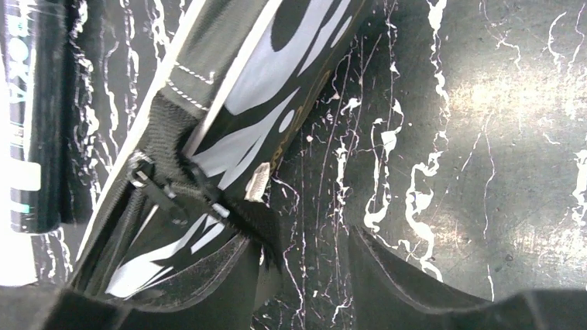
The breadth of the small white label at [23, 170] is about 4.4cm.
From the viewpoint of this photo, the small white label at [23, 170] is 49.3cm away.
